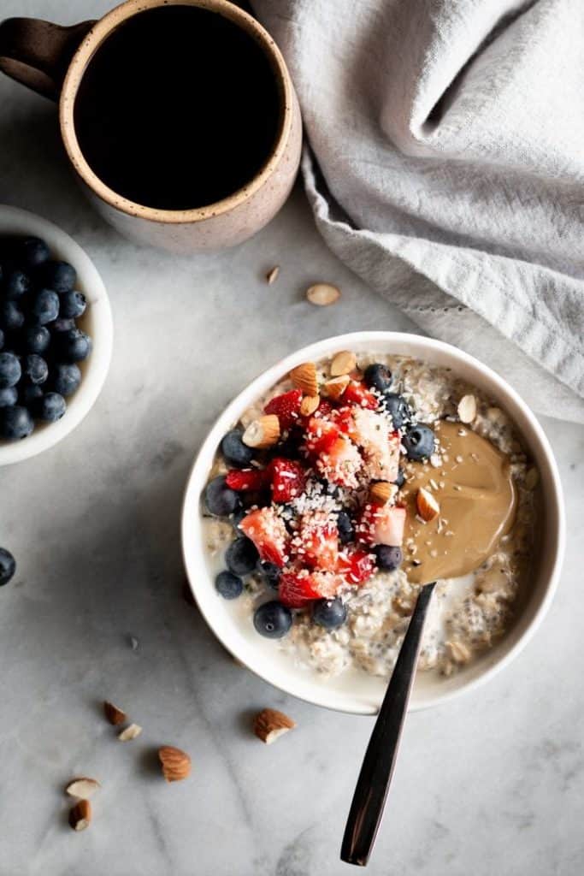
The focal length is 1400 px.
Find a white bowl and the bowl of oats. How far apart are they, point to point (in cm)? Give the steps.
White bowl: at (361, 683), depth ≈ 56.3 cm
Bowl of oats: at (374, 521), depth ≈ 54.4 cm
Difference in the image plane ≈ 6.6 cm
Depth difference = 56.3 − 54.4 = 1.9 cm
Distance = √(difference in the image plane² + depth difference²) = √(6.6² + 1.9²) = 6.9 cm
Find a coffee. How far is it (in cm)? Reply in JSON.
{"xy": [178, 109], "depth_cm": 55.2}
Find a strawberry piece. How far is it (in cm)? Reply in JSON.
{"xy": [306, 587], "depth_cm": 54.0}
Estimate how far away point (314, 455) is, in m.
0.55
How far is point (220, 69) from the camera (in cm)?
55.3
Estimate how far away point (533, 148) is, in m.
0.56
